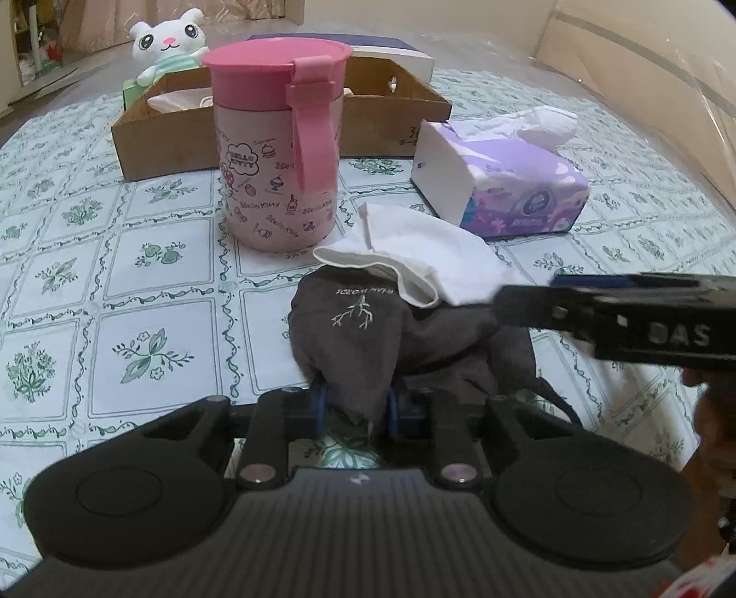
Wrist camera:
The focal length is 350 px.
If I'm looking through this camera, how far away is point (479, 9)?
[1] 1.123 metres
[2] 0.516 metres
1
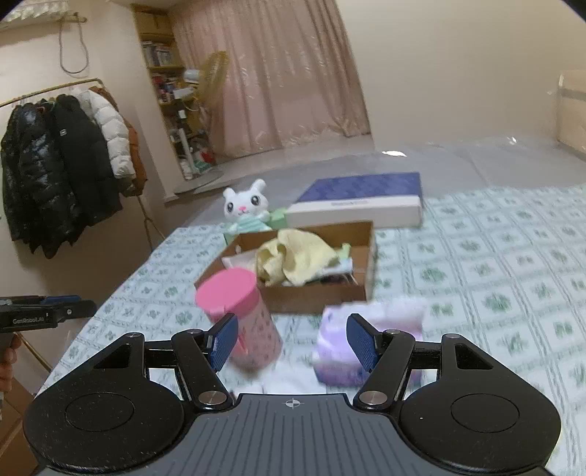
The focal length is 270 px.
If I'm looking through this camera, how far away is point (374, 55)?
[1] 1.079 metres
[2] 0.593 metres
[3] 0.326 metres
1
